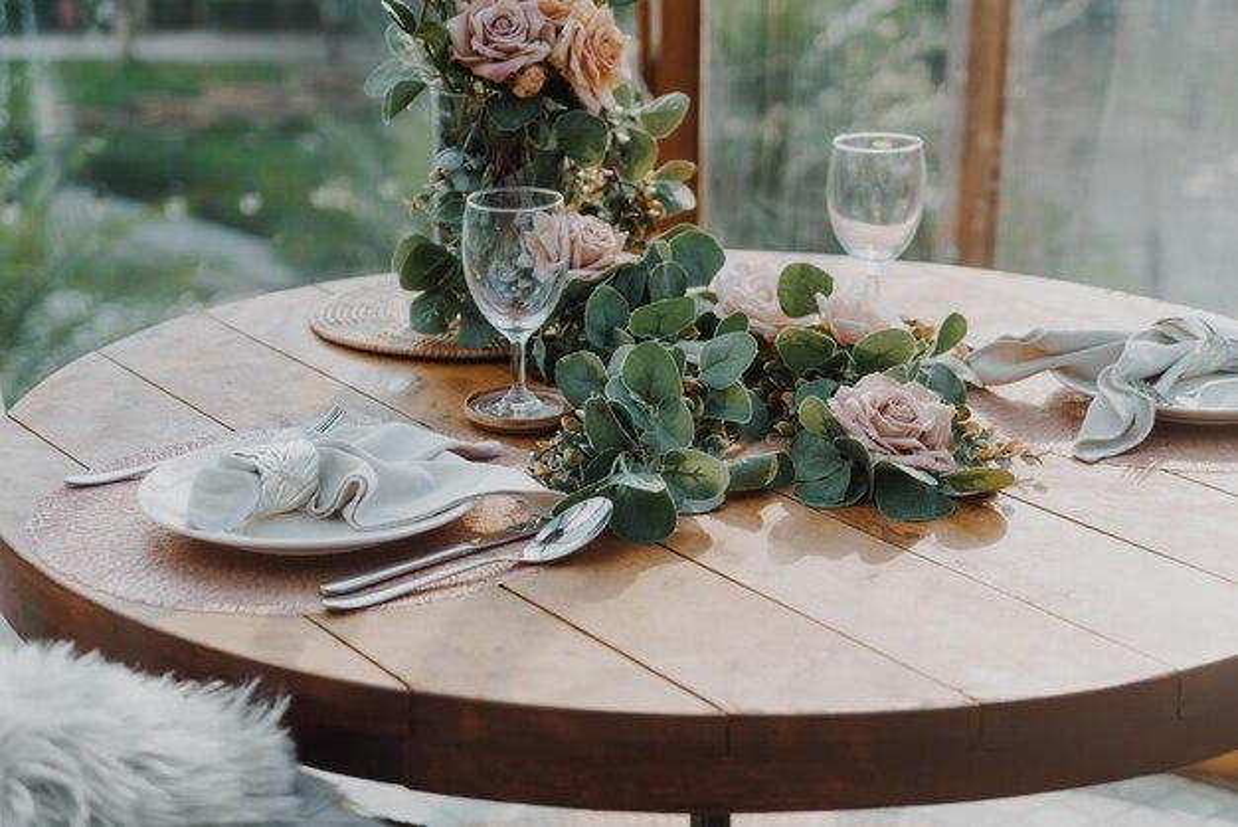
Seen from the camera, of the spot at (795, 651) and the spot at (228, 372) the further one is the spot at (228, 372).
The picture puts the woven placemat located at (228, 574) at a depth of 1.66m.
Measured from the camera, the white ceramic plate located at (269, 529) is 1.68m away.
The actual distance between the eucalyptus garland located at (752, 408) and the silver spoon located at (534, 552) is close to 0.25m.
Measured from the camera, the silver spoon is 1.68m away.
The eucalyptus garland has a depth from the camera of 1.86m.
